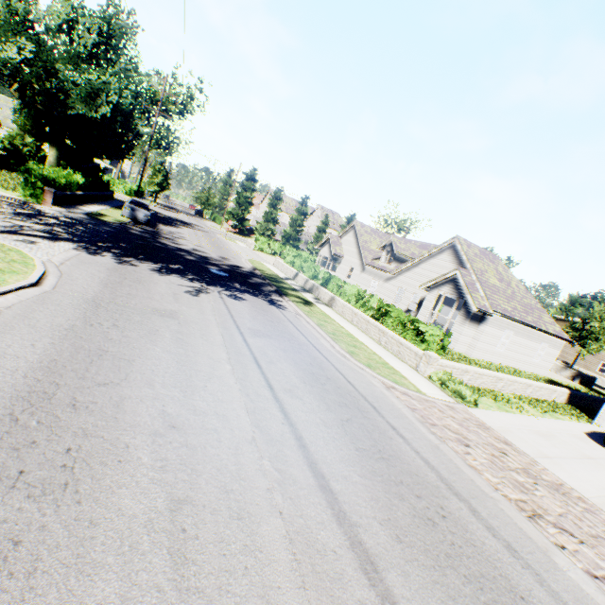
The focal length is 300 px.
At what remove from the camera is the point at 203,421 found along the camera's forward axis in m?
4.81

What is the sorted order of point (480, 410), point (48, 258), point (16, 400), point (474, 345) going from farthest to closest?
point (474, 345), point (480, 410), point (48, 258), point (16, 400)

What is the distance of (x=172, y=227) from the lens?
97.4ft

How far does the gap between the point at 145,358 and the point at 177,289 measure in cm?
541

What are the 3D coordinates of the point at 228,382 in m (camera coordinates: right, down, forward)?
(-1.52, 1.63, 6.18)

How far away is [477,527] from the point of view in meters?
4.77

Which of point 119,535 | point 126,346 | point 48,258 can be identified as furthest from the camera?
point 48,258

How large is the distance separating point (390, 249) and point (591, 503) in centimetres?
2588

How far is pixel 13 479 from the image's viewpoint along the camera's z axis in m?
2.99

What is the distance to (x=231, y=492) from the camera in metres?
3.77

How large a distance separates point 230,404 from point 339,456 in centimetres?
213

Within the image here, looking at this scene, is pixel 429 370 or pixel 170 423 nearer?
pixel 170 423

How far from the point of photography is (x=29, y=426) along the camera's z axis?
359cm

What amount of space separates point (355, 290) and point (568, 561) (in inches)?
568

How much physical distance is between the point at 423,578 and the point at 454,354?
17.0m

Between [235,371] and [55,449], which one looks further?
[235,371]

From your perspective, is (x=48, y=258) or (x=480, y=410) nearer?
(x=48, y=258)

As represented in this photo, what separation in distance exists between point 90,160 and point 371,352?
111ft

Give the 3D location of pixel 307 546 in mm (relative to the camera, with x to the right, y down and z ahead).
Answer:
(59, 2788, 3451)

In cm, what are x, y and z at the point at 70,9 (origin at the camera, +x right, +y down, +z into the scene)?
(-1592, -2007, 2075)

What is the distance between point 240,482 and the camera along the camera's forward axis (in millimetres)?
3951

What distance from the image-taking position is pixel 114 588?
2494 millimetres

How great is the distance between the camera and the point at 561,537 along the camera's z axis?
5.25 m
